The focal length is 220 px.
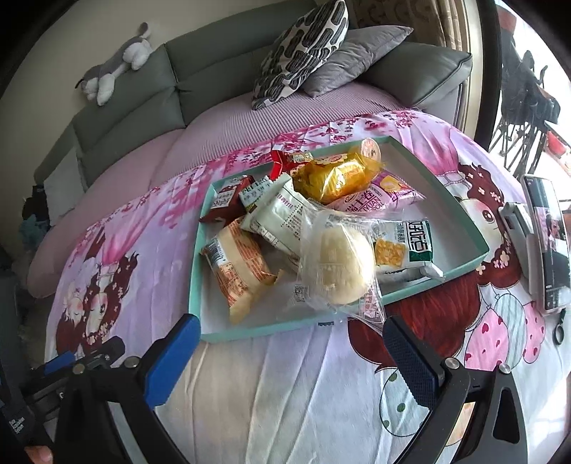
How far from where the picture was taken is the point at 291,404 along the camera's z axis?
148mm

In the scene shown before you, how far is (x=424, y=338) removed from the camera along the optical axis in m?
0.151

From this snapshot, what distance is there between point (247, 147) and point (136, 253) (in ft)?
0.995

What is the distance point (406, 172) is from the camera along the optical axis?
0.256 m

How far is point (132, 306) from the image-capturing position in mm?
250

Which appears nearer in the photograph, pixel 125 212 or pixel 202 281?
pixel 202 281

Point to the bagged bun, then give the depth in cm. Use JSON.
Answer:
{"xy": [337, 261], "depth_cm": 13.0}

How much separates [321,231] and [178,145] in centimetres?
64.6

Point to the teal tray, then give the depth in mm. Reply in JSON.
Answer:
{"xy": [194, 278], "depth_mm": 215}

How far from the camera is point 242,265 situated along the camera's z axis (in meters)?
0.193

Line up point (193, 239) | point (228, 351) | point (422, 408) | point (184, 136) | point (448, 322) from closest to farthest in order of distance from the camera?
point (422, 408)
point (448, 322)
point (228, 351)
point (193, 239)
point (184, 136)

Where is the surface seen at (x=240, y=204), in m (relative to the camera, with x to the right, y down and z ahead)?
(-0.057, -0.055, 0.247)

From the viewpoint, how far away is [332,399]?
0.143 metres

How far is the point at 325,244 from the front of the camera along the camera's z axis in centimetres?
13.4

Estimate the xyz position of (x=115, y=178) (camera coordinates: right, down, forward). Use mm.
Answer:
(-713, -297, 653)

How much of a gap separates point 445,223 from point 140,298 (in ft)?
1.318

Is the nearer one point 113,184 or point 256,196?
point 256,196

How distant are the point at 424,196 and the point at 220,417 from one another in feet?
1.005

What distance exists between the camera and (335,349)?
0.553 ft
